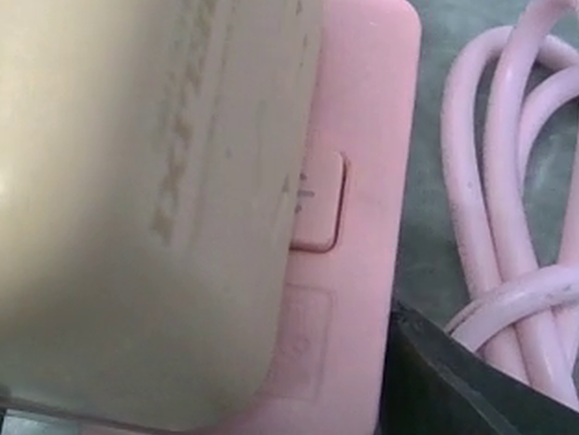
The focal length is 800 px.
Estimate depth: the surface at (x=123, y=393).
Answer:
approx. 79 mm
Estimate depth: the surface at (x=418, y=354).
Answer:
approx. 115 mm
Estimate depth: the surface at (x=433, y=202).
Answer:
approx. 196 mm
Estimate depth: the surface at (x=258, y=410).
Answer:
approx. 117 mm
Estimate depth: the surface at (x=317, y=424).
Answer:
approx. 117 mm
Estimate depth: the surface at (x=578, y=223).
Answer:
approx. 167 mm
